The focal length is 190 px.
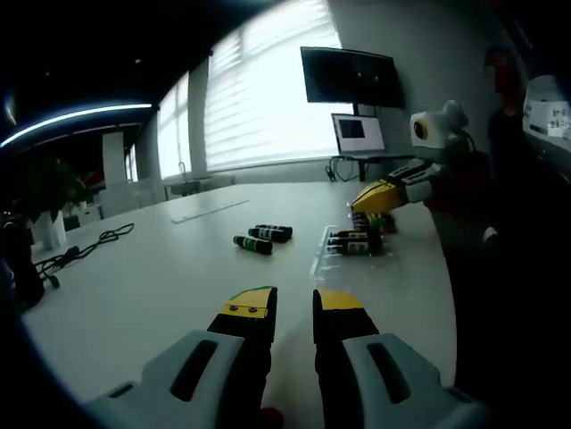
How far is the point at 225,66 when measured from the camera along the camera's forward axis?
6.346ft

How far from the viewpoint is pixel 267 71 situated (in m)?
1.67

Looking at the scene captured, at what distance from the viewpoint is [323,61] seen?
3.328 feet

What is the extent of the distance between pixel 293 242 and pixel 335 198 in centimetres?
34.5

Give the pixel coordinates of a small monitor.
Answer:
(359, 132)

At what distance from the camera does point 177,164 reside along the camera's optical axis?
3.18 meters

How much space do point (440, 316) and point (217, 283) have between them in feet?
0.80

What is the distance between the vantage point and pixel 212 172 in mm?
2576

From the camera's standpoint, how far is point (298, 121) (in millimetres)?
1719

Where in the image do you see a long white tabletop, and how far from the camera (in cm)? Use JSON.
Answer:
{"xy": [178, 268], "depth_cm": 27.3}

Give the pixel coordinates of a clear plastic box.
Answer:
(348, 259)

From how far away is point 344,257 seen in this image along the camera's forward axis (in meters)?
0.23

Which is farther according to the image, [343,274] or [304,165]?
[304,165]

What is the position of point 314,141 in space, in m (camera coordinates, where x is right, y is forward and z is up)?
(0.208, 1.708, 0.718)

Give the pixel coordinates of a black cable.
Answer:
(85, 250)

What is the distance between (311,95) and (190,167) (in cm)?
263.4

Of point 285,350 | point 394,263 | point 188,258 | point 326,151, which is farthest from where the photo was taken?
point 326,151

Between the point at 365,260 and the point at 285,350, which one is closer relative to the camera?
the point at 285,350

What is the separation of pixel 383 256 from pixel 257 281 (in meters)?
0.16

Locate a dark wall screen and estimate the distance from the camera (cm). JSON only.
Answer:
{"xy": [350, 76], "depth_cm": 104.7}

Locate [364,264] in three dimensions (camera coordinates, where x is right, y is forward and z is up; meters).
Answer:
(0.084, 0.206, -0.057)

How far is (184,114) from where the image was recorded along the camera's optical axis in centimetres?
270.2
